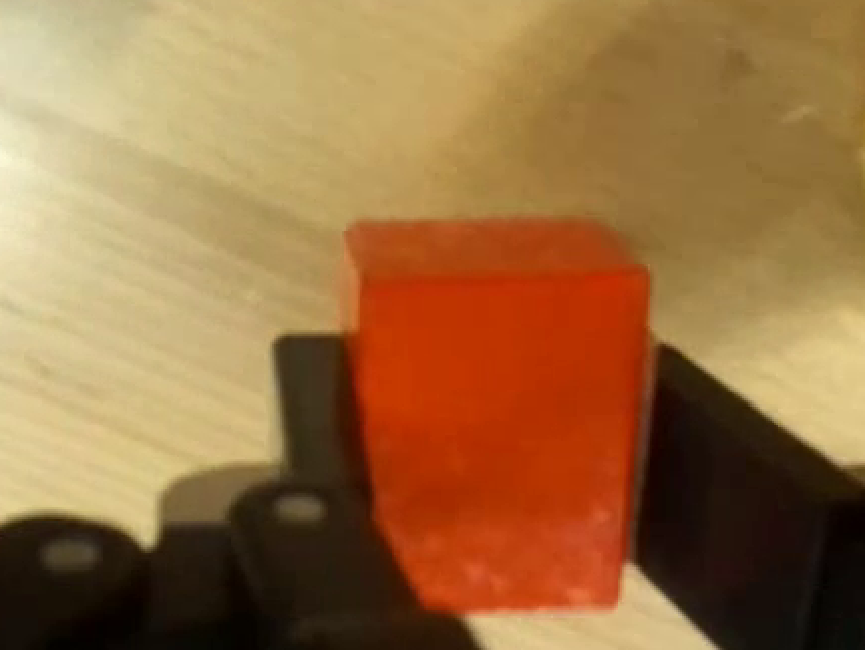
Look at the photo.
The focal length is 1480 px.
(1) real length of the red cube near (501, 409)?
(a) 1.4 cm
(b) 7.3 cm
(c) 4.3 cm
(d) 2.5 cm
Solution: c
